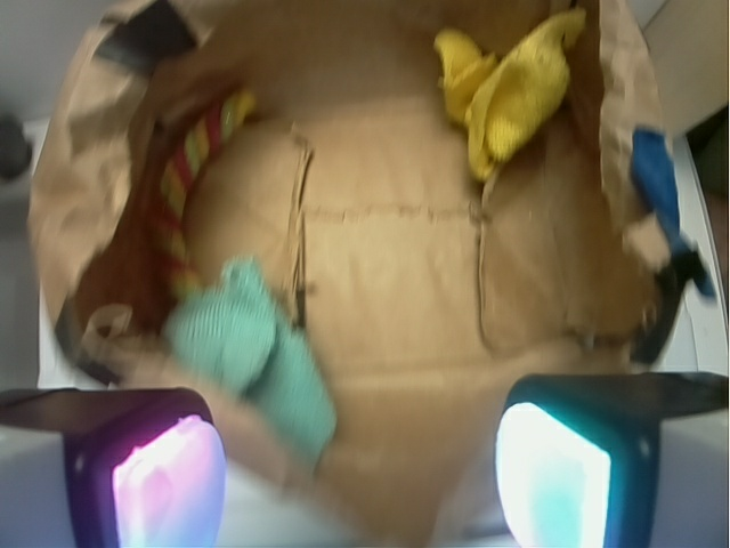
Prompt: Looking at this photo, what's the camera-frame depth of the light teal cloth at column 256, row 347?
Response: 162 mm.

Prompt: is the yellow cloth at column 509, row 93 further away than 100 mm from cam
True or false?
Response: True.

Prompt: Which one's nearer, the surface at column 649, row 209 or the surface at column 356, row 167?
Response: The surface at column 649, row 209.

